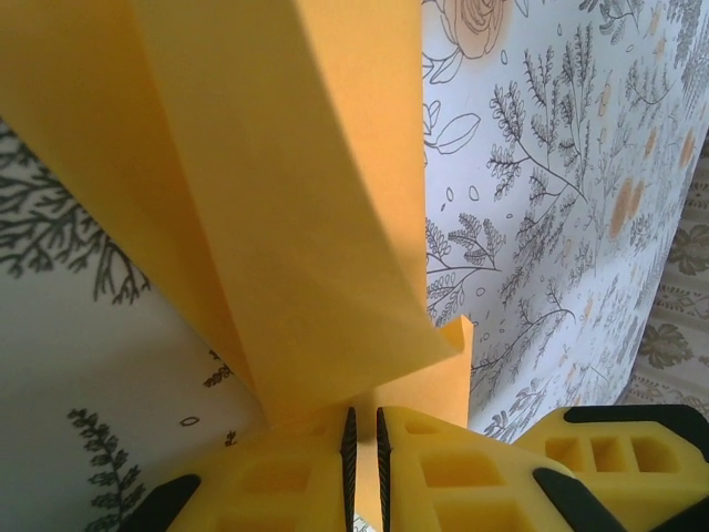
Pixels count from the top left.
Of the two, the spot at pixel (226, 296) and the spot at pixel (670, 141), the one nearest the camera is the spot at pixel (226, 296).
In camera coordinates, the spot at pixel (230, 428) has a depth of 79 millimeters.
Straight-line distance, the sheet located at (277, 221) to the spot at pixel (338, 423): 39 millimeters.
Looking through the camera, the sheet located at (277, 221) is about 68 millimeters away.
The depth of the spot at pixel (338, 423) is 80 millimeters.
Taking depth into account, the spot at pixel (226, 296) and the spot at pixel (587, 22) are 161 millimeters apart.
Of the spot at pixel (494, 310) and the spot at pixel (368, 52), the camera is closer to the spot at pixel (368, 52).
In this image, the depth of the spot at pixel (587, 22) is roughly 152 millimeters.
